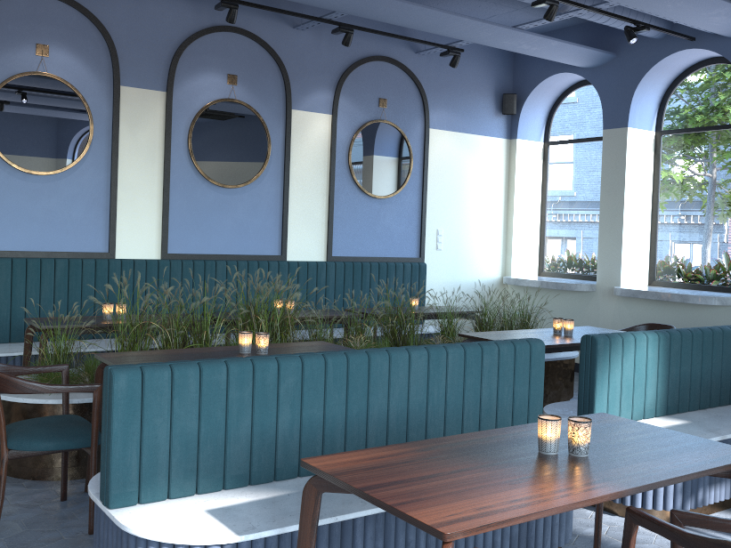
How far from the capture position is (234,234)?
766 centimetres

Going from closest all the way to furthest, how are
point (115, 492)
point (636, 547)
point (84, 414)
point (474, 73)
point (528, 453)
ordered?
point (528, 453)
point (115, 492)
point (636, 547)
point (84, 414)
point (474, 73)

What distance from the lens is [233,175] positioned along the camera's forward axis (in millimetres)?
7595

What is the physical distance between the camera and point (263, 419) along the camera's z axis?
3.13m

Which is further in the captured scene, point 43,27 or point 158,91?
point 158,91

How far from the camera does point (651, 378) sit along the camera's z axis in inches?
179

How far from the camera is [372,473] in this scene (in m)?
2.34

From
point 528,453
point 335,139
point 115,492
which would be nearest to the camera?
point 528,453

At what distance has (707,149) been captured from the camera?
26.4 ft

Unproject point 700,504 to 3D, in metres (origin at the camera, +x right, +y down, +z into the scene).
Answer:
(1.77, 1.22, 4.18)

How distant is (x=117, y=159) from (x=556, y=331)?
4.02m

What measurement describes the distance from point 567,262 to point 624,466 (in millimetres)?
7286

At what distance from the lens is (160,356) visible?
4287 mm

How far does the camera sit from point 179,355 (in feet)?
14.2

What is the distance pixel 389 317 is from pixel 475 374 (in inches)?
98.9

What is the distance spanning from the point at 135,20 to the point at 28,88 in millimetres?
1137

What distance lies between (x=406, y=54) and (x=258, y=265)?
2.94m

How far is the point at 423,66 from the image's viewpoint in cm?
883

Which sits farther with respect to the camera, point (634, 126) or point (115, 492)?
point (634, 126)

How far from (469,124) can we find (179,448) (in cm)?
704

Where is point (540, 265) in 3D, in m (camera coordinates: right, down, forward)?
(2.20, -0.11, 9.89)

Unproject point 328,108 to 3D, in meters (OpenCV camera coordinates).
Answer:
(-0.39, -1.72, 8.15)

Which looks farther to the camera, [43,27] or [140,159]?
[140,159]
